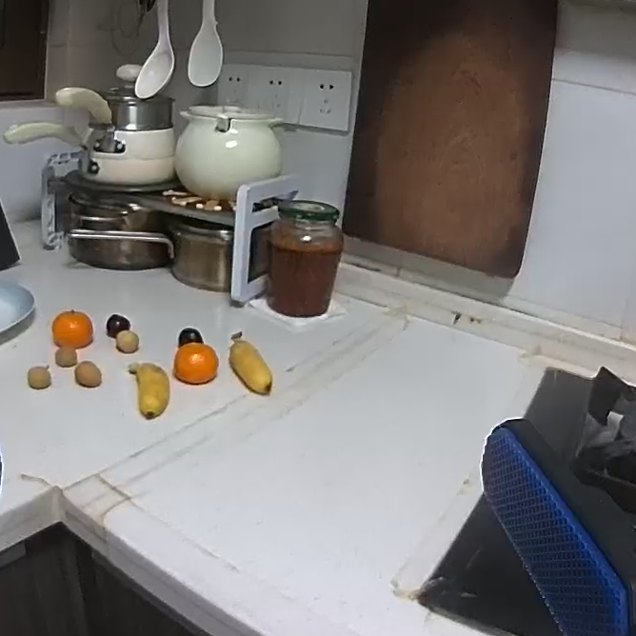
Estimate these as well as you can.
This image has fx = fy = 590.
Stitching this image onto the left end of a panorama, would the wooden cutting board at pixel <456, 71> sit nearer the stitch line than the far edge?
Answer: Yes.
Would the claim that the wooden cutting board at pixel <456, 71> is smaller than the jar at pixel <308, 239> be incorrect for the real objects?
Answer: Yes.
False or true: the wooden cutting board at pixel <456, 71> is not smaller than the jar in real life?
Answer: True.
